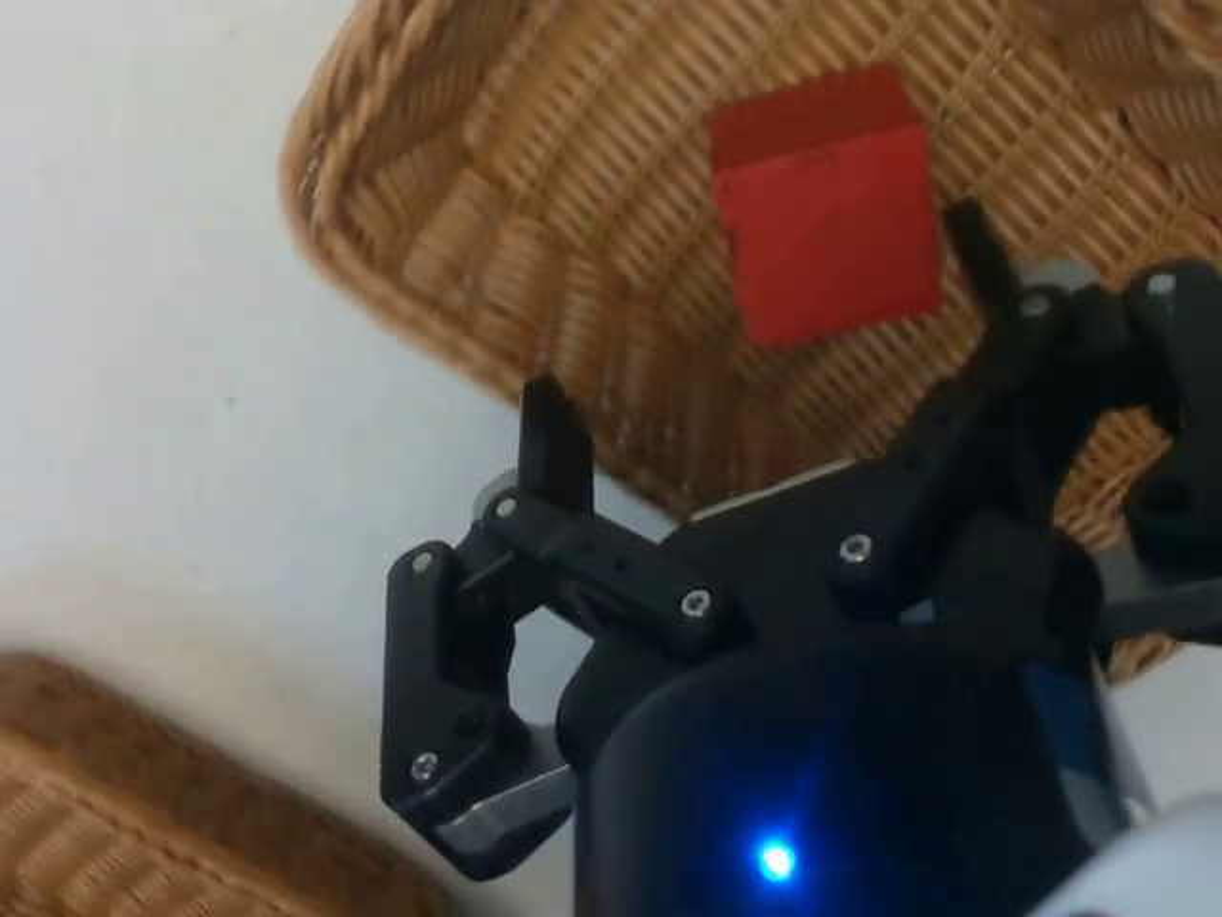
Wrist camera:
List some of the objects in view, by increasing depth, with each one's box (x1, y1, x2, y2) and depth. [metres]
1. red cube: [710, 65, 941, 346]; 0.267 m
2. brown wicker basket: [283, 0, 1222, 546]; 0.331 m
3. brown wicker basket: [0, 655, 449, 917]; 0.435 m

